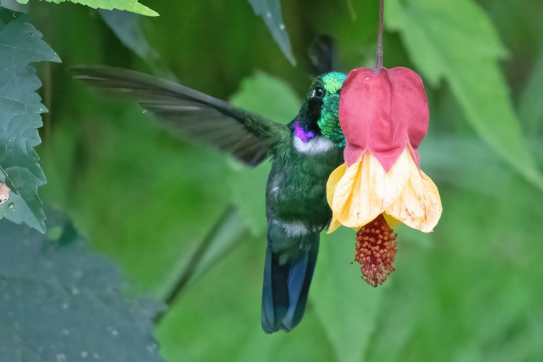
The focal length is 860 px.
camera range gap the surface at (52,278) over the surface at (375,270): 6 cm
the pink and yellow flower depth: 26 cm
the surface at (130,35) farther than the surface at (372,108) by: 7 cm
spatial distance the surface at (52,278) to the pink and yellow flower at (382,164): 13 cm
